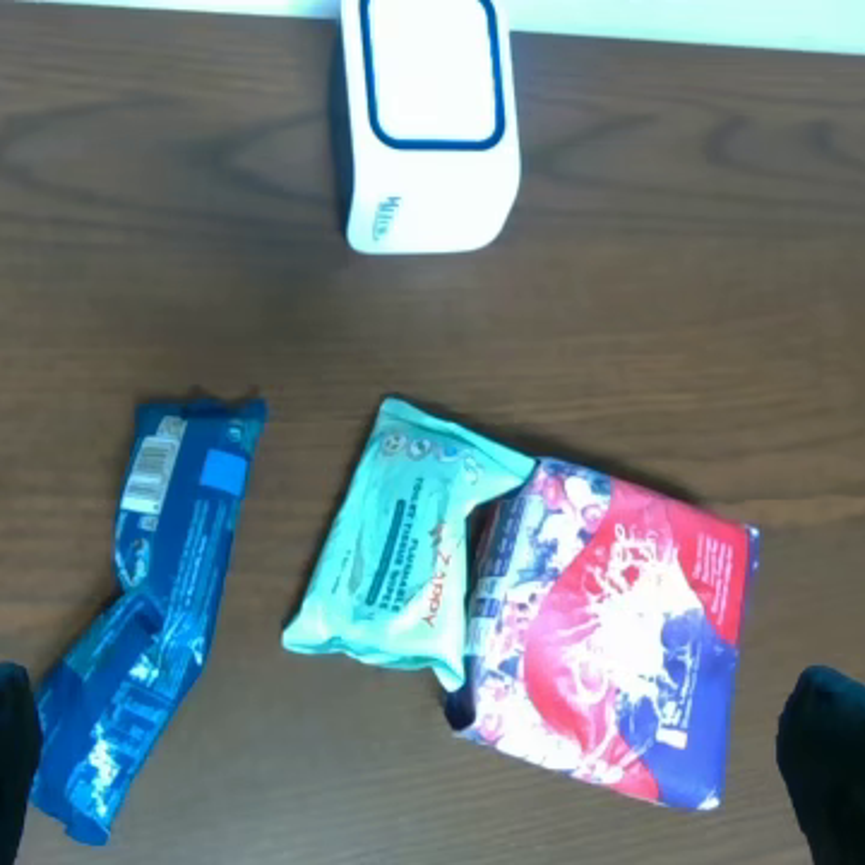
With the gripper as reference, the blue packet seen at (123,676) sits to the left.
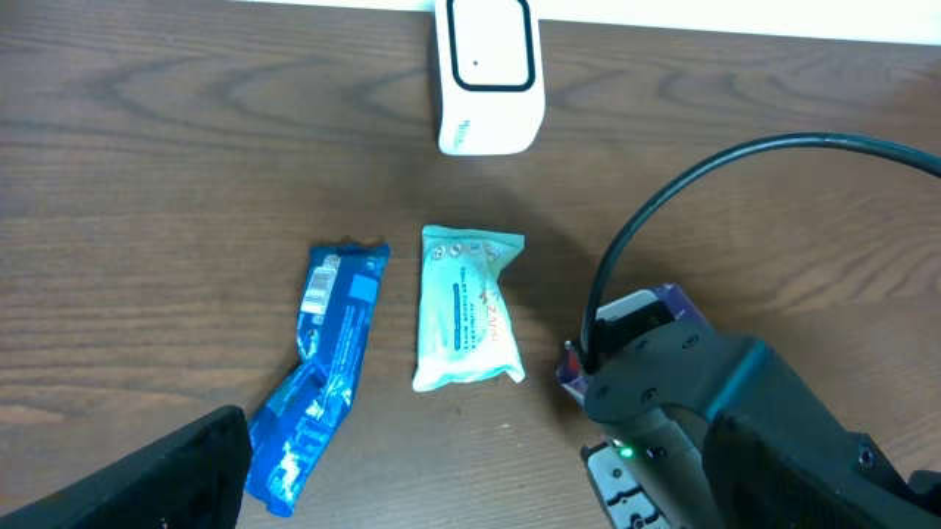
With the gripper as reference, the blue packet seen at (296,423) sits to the left.
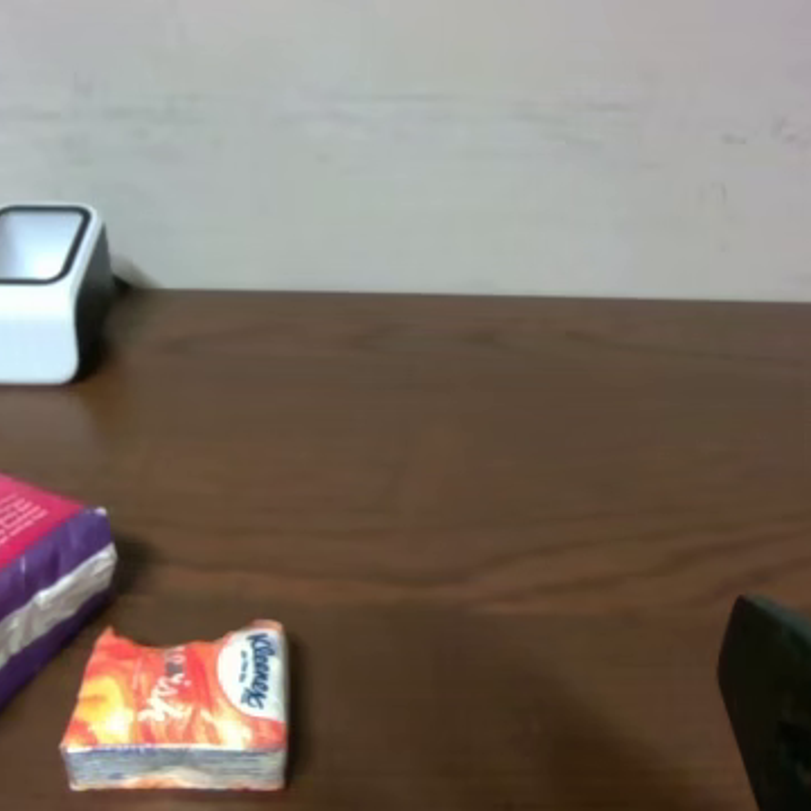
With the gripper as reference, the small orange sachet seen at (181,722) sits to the left.
